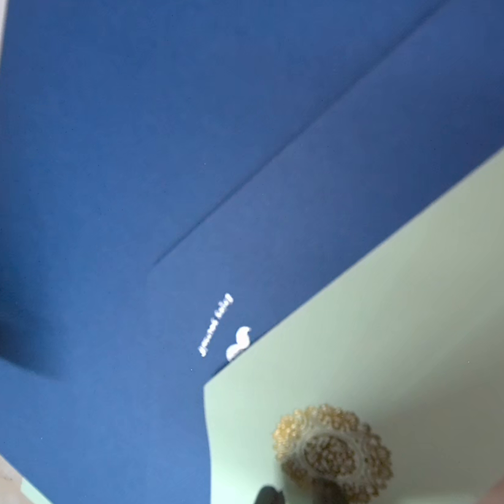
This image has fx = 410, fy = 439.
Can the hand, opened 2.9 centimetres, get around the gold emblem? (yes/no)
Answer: Yes
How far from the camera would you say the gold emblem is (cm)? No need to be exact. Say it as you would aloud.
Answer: Nine centimetres
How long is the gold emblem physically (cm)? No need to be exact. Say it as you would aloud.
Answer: Three centimetres
